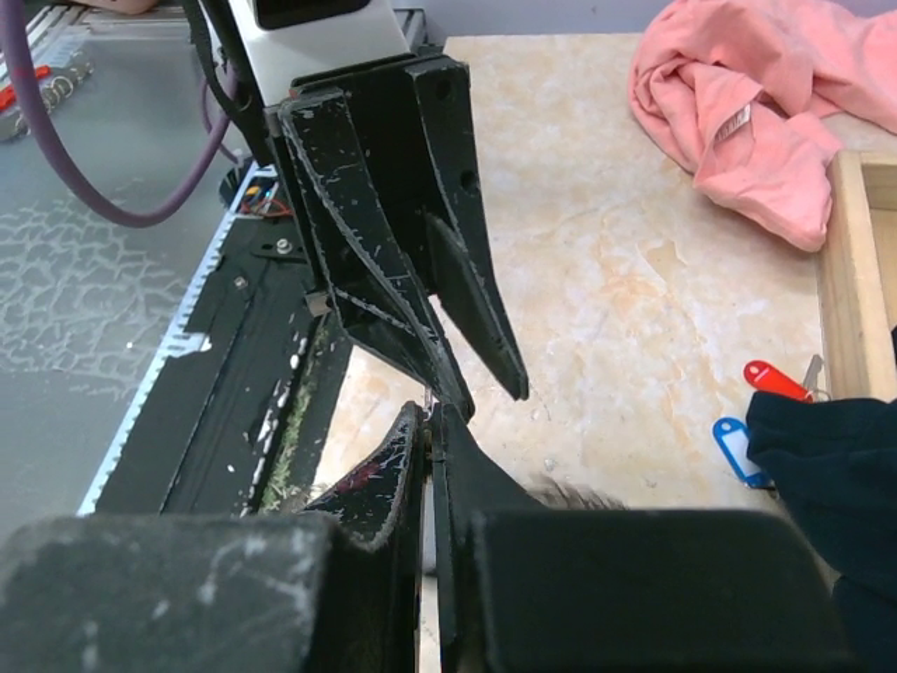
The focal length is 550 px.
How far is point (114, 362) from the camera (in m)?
0.46
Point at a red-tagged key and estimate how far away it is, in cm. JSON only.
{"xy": [761, 375], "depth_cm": 38.9}
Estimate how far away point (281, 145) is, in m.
0.20
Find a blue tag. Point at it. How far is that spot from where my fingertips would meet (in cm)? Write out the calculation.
Where the fingertips would meet: at (434, 415), depth ≈ 14.9 cm
Blue tag: at (730, 433), depth ≈ 37.1 cm
Ahead = object depth − fingertip depth = 37.1 − 14.9 = 22.2 cm
Right of the fingertips ≈ 19.6 cm
Down from the fingertips ≈ 4.3 cm
Total distance = √(ahead² + right² + down²) = √(22.2² + 19.6² + 4.3²) = 29.9 cm
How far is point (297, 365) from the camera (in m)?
0.45
